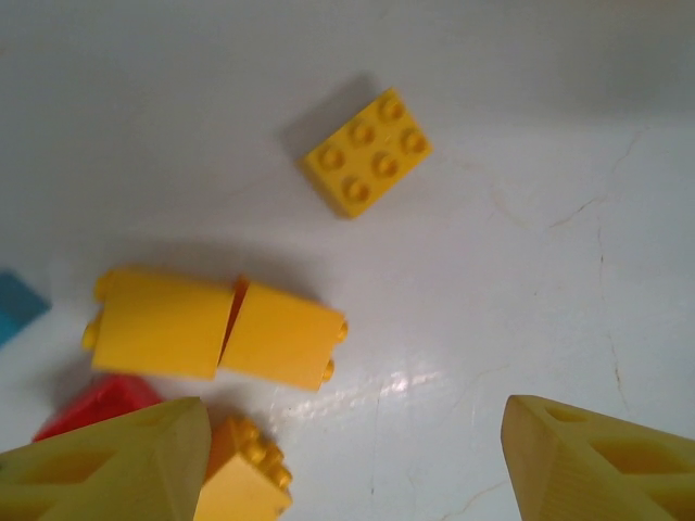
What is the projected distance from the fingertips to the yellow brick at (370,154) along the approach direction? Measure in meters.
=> Estimated 0.105 m.
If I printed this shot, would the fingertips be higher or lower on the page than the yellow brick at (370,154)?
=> The fingertips are lower in the shot.
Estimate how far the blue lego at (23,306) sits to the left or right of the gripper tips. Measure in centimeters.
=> Close to 10.8 cm left.
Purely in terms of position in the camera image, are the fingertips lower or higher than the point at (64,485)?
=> The fingertips are higher in the camera image.
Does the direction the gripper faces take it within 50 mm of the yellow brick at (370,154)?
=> yes
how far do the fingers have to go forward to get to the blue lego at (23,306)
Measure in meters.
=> I'd say 0.048 m.
